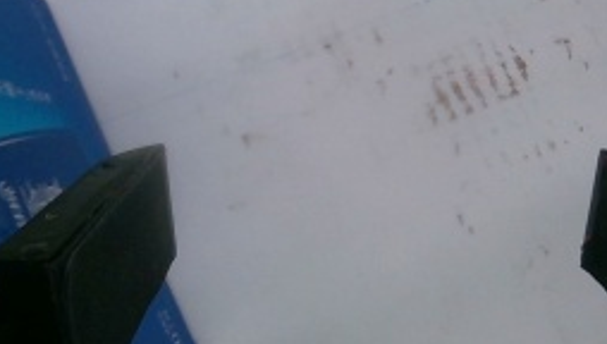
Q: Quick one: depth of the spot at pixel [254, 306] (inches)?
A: roughly 13.0 inches
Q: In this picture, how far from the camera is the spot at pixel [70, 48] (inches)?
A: roughly 12.4 inches
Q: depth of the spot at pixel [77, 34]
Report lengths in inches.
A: roughly 12.4 inches
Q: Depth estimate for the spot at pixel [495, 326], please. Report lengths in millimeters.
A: roughly 337 millimeters
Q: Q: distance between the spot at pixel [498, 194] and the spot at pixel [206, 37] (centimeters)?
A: roughly 21.0 centimeters
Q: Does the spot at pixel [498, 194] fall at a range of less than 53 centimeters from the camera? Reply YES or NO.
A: YES
